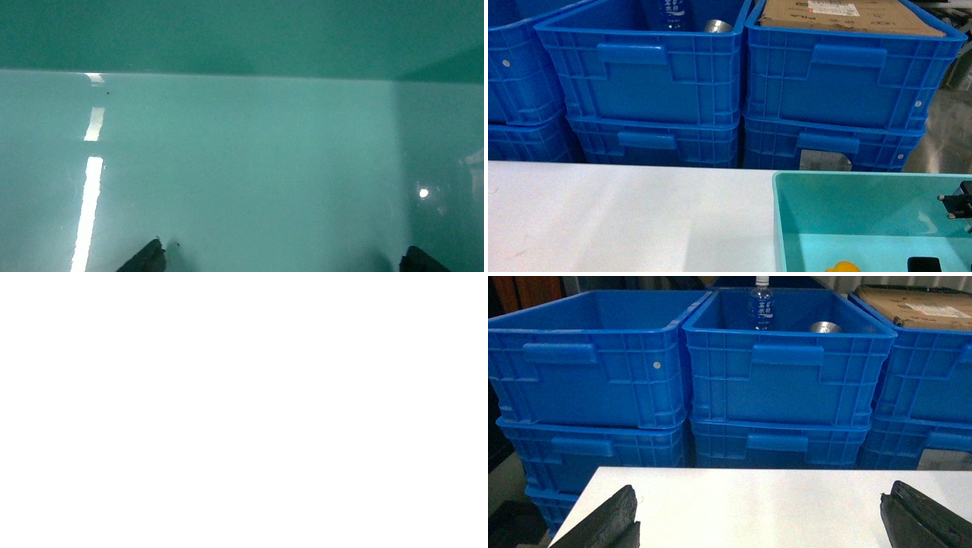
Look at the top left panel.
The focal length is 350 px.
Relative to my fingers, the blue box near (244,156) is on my left.
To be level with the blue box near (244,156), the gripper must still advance 0.024 metres.
